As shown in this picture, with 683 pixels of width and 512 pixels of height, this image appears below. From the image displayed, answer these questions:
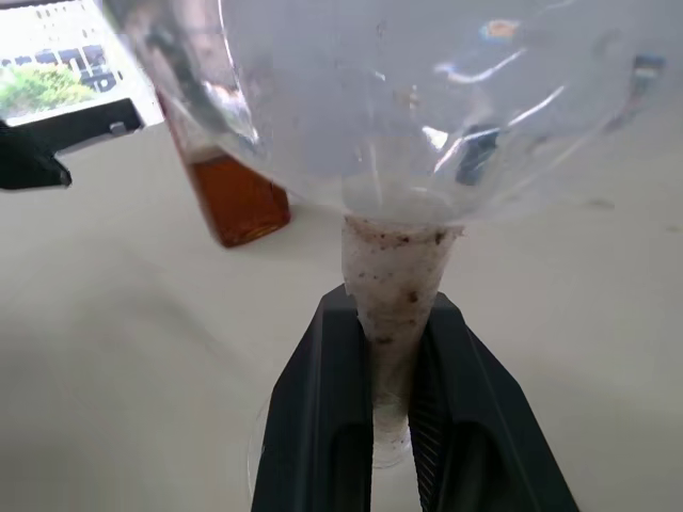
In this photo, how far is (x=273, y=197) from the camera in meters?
0.281

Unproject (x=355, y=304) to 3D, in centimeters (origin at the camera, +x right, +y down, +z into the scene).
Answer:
(0.4, 0.8, 7.5)

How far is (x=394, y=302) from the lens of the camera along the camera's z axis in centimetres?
6.5

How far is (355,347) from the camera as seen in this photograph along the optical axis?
0.066 m

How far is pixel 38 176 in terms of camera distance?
15.4 centimetres

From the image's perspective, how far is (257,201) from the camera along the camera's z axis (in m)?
0.276

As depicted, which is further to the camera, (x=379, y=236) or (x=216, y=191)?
(x=216, y=191)

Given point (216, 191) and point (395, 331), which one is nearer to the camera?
point (395, 331)

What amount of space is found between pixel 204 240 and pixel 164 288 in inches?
2.19

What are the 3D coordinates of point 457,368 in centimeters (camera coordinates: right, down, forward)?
(1.9, 1.7, 6.5)

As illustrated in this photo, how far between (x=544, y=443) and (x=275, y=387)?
1.56 inches

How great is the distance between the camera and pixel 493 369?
6.6 centimetres

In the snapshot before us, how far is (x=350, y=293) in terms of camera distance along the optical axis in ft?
0.235

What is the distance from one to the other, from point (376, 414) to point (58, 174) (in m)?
0.144

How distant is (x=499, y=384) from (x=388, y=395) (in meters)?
0.021

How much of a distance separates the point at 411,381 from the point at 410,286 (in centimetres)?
2.2

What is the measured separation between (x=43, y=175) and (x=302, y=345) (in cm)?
13.9

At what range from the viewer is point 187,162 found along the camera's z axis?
0.249m

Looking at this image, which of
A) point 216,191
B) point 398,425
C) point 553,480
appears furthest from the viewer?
point 216,191

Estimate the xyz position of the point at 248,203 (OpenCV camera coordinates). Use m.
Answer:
(-0.057, -0.035, 0.273)

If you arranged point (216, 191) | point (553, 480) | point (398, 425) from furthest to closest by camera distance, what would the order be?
point (216, 191) > point (398, 425) > point (553, 480)

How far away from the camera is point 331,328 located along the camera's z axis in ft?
0.228
